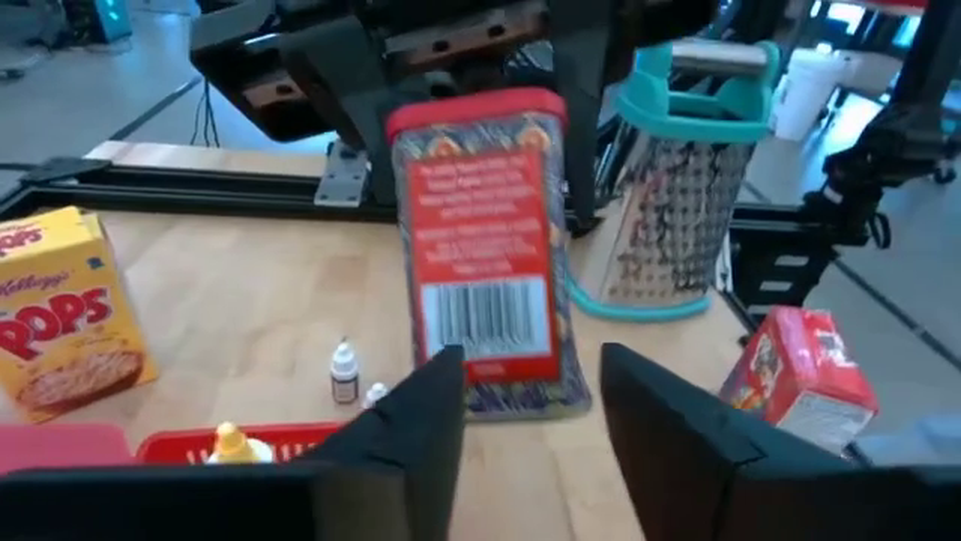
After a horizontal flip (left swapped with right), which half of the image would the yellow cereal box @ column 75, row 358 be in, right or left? right
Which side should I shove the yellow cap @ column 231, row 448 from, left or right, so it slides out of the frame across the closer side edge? right
